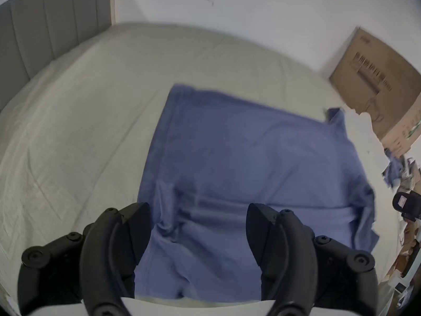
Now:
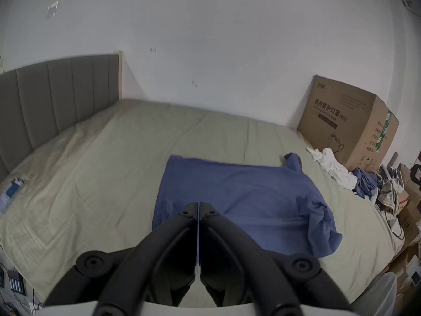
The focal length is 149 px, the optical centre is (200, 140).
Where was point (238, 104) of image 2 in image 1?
[267, 33]
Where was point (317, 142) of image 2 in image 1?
[352, 102]
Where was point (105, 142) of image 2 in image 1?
[78, 75]
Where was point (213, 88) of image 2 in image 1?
[236, 8]
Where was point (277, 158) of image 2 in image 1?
[320, 111]
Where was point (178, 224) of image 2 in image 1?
on the gripper
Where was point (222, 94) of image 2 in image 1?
[247, 17]
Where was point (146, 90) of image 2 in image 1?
[146, 10]
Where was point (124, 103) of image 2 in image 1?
[117, 27]
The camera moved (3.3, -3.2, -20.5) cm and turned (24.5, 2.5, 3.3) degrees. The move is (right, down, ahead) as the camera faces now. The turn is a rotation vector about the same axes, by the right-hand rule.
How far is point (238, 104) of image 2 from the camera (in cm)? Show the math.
Same point in image 1: (267, 33)
Lens distortion: too large to triangulate
Depth ≈ 107.6 cm
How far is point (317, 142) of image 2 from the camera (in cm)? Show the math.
Same point in image 1: (352, 102)
Lens distortion: too large to triangulate
Depth ≈ 84.2 cm
